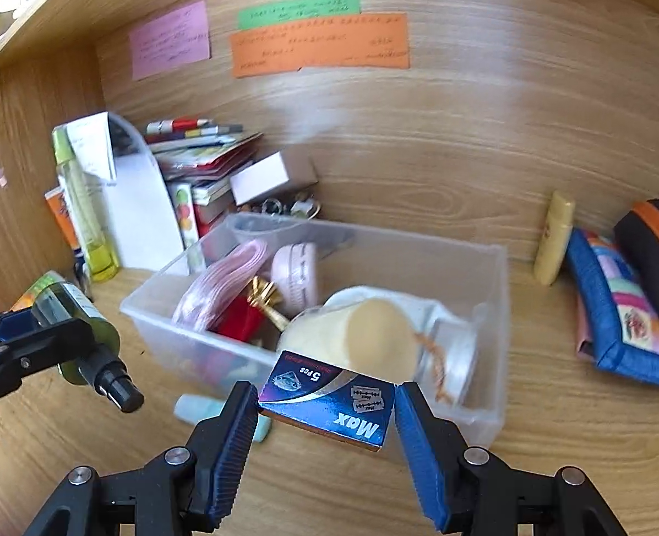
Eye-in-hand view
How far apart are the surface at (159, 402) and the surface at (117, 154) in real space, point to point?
That's roughly 274mm.

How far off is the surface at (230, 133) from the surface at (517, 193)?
Looks like 340mm.

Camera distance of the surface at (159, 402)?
Estimated at 229mm.

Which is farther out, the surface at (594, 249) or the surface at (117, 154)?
The surface at (117, 154), I'd say.

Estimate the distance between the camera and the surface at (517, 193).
That's 333mm.

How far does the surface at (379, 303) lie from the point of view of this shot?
It's roughly 177mm from the lens.

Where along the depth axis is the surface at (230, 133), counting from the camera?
Maybe 381mm.

